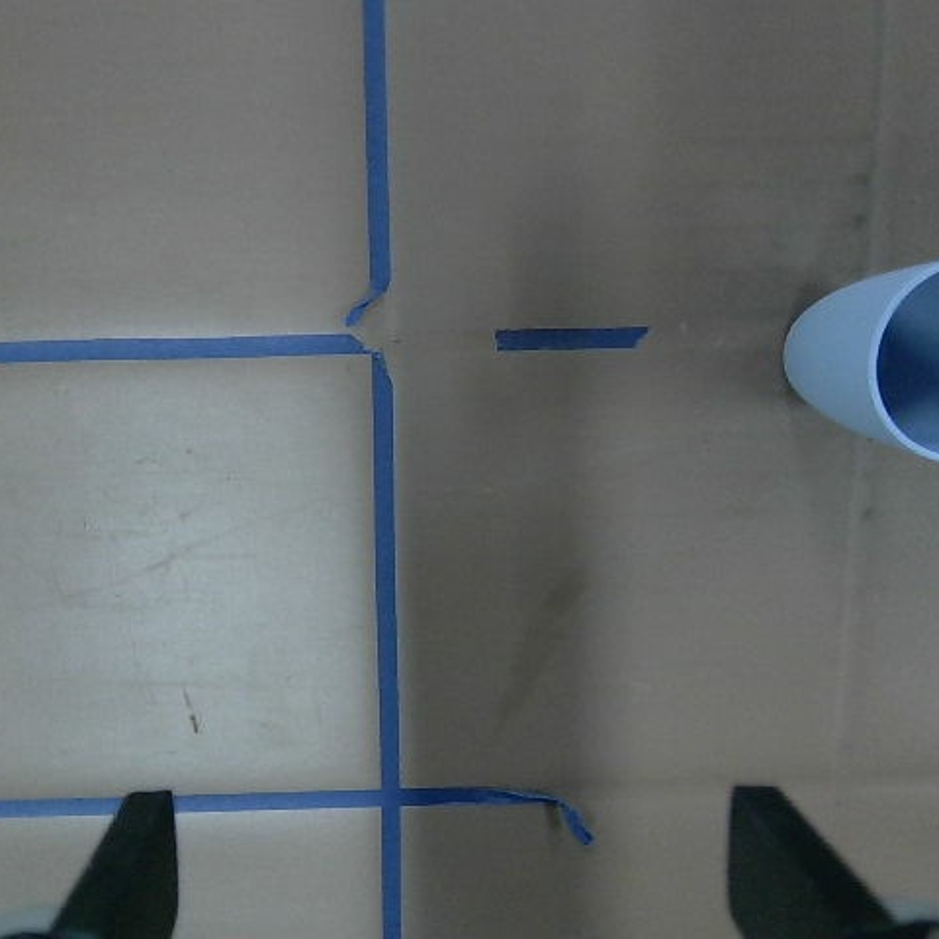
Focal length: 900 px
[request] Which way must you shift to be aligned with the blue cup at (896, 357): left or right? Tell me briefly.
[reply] Looks like right.
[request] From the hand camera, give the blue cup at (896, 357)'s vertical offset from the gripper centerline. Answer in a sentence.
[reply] Shift 8.4 centimetres up to line up.
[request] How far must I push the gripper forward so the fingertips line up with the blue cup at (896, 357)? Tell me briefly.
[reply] About 28.6 centimetres.
